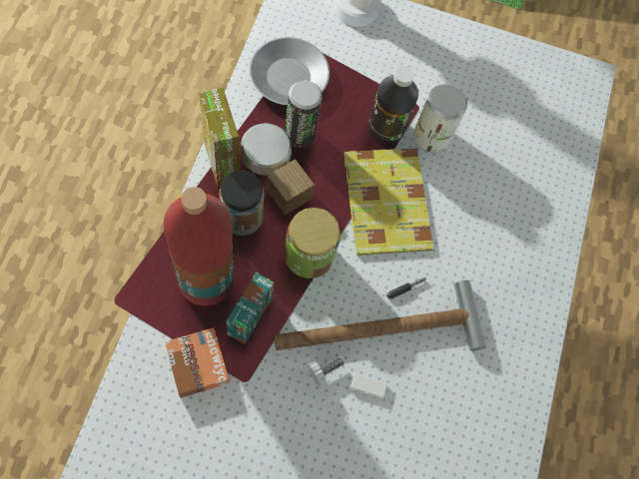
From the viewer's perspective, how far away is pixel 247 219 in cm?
117.7

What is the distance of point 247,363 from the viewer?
3.832ft

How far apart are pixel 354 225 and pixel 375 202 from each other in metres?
0.06

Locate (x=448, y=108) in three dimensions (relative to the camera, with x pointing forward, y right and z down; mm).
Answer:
(1227, 208, -212)

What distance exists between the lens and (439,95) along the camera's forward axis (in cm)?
123.5

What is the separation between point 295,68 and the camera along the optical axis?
4.484ft

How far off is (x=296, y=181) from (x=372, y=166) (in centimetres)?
15.2

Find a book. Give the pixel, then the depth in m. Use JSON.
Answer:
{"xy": [387, 202], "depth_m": 1.280}

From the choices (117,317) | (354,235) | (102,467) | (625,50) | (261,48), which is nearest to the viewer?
(102,467)

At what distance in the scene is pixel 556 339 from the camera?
4.029ft

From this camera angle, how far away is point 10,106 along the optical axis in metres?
2.13

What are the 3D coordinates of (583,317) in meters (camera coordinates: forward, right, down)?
(2.056, 0.713, 0.212)

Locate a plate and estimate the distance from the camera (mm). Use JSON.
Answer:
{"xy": [287, 67], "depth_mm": 1366}

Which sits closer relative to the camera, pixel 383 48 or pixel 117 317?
pixel 383 48

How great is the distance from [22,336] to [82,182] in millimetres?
444

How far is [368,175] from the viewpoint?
1.29 metres

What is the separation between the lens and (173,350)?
3.725 ft

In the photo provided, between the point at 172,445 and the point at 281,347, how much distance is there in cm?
21.3
